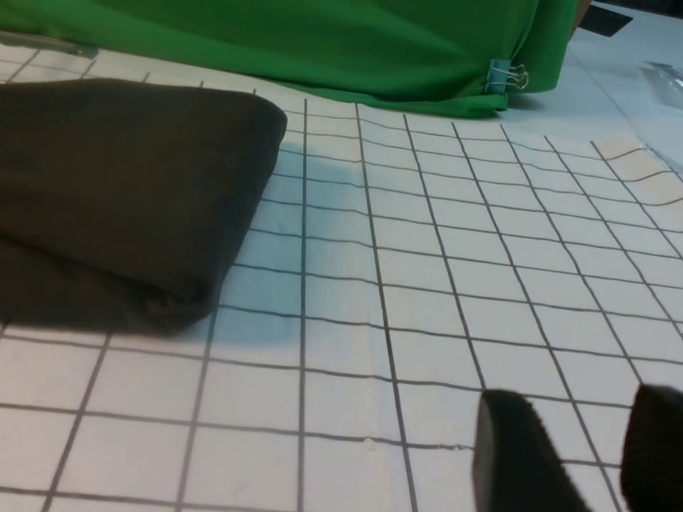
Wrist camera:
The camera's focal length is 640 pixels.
deeper object, pixel (465, 313) vs pixel (443, 162) ... pixel (443, 162)
pixel (335, 118) camera range ... 23.3 inches
pixel (340, 225)-pixel (414, 84) closer to camera ... pixel (340, 225)
camera proximity pixel (277, 139) vs pixel (534, 172) ... pixel (277, 139)
